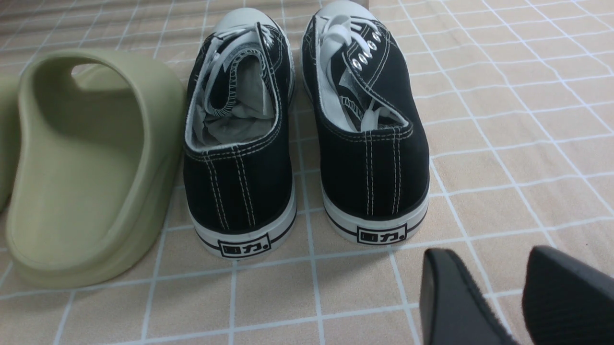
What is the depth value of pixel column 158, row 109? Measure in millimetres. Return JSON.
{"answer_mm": 327}
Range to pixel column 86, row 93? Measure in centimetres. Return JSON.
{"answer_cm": 36.7}
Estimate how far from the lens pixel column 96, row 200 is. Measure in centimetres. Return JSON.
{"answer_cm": 30.2}
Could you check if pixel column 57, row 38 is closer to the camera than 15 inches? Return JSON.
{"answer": false}
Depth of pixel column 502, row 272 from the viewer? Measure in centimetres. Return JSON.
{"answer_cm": 25.9}
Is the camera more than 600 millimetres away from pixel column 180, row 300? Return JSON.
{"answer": false}
